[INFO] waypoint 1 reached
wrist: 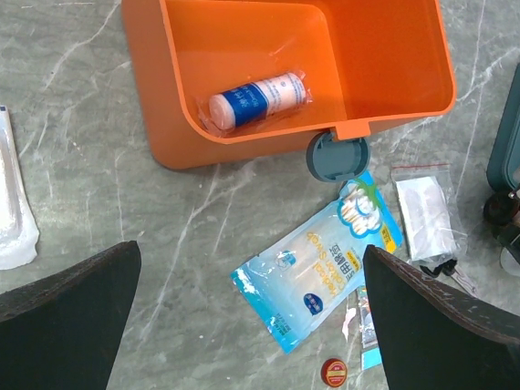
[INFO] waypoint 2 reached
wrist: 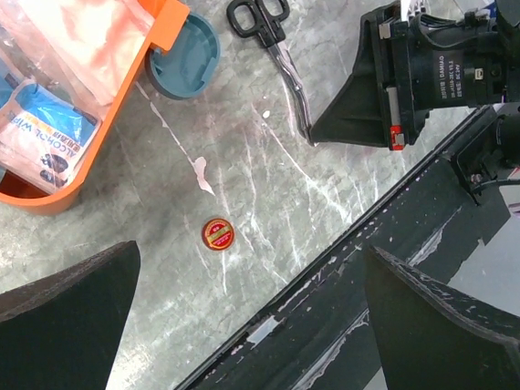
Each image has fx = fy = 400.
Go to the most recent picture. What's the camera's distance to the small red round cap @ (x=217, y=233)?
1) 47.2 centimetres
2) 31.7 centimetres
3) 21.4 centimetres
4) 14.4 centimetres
2
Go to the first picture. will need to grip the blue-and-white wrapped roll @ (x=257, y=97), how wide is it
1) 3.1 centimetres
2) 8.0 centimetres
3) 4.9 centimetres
1
